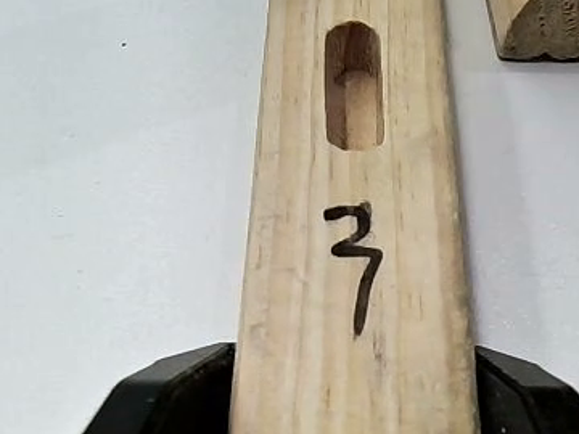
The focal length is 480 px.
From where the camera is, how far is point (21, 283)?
4.70 inches

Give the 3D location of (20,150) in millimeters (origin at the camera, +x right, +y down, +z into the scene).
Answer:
(-66, -15, 140)

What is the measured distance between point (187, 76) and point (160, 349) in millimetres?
78

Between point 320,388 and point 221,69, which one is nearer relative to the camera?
point 320,388

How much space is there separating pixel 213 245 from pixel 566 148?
94mm

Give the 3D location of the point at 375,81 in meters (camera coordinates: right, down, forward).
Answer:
(0.021, -0.032, 0.123)

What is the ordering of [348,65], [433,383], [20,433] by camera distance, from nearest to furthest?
[433,383] < [20,433] < [348,65]

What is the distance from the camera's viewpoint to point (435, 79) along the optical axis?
0.366 ft

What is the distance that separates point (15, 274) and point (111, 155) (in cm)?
3.7

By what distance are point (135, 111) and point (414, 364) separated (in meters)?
0.104

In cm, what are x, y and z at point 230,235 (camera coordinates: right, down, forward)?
(-1.4, 0.5, 12.3)

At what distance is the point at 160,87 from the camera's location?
0.486 ft

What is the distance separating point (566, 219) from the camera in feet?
0.374

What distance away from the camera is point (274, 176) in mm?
104

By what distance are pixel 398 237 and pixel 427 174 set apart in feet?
0.052

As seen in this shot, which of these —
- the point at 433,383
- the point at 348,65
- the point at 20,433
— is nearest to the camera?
the point at 433,383

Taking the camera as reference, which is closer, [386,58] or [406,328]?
[406,328]

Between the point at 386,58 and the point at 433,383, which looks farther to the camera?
the point at 386,58

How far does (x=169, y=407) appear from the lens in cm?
6.6

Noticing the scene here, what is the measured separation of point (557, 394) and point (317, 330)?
0.129 ft

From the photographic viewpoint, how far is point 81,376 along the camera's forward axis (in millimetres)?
107

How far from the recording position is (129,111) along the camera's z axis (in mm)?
144

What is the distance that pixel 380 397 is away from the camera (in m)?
0.073
